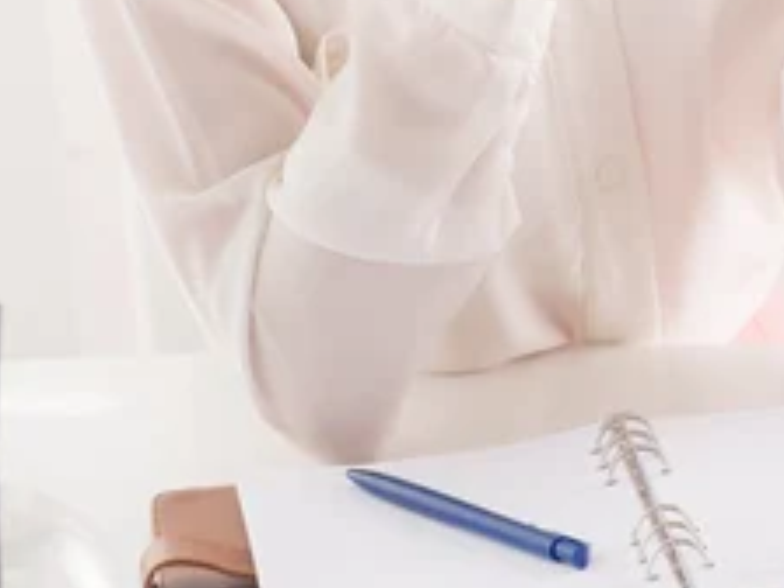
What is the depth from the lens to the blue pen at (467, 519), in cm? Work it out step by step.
Edge pixels: (347, 474), (591, 561)
True size across the view: about 9.8 cm
Size in pixels = sqrt((591 - 347)^2 + (561 - 474)^2) = 259 px
Focal length: about 3220 px
Depth = focal length * true size / size in pixels = 3220 * 9.8 / 259 = 121.8 cm
